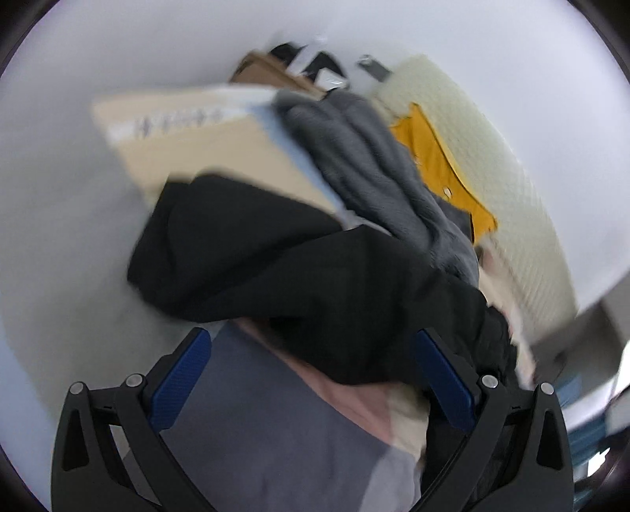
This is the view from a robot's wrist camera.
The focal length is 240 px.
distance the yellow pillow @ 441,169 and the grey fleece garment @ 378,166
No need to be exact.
56 centimetres
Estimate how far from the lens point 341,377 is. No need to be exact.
17 centimetres
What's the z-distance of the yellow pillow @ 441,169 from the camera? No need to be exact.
81 centimetres
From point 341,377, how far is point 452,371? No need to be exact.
12 centimetres
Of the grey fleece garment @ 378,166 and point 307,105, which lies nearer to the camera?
point 307,105
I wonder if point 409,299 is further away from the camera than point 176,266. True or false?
true
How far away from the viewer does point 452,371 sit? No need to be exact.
7 centimetres
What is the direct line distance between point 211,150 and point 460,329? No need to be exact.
36 centimetres
